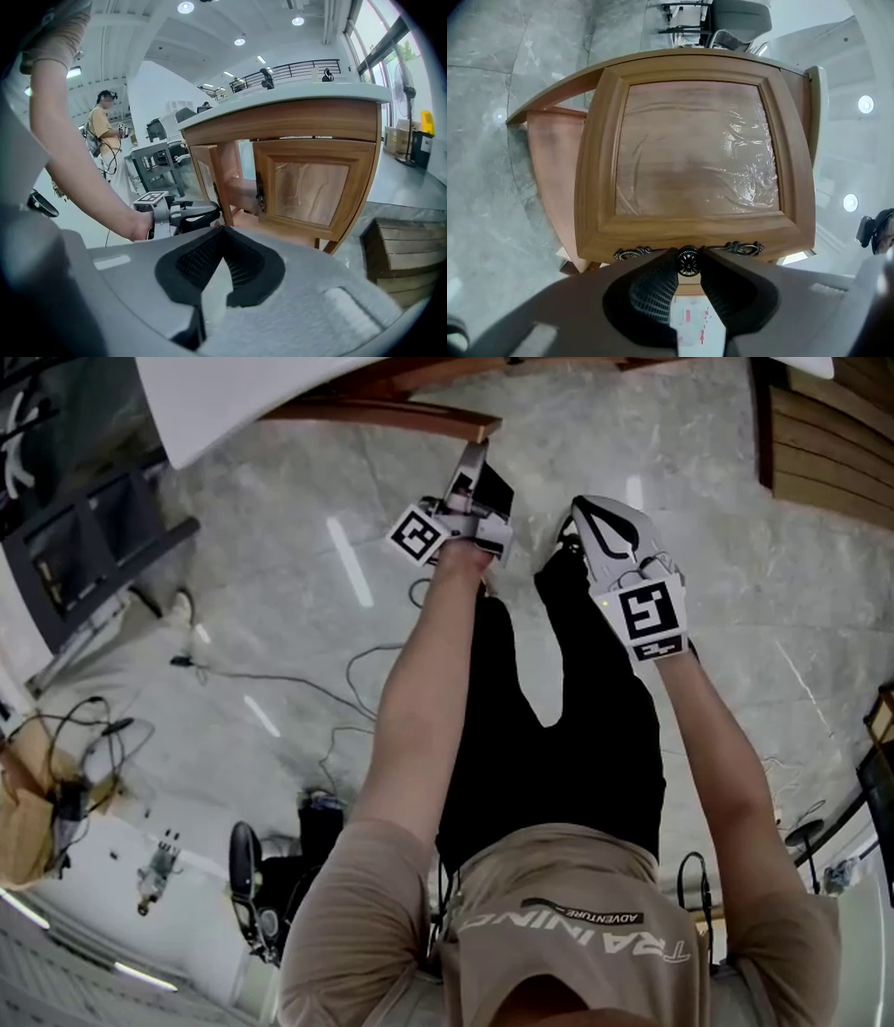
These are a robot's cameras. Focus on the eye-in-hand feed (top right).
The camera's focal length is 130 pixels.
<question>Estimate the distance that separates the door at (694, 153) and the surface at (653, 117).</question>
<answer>2.6 in</answer>
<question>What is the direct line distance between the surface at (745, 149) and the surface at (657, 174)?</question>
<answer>4.0 in</answer>
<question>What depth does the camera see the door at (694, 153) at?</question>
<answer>5.3 in</answer>
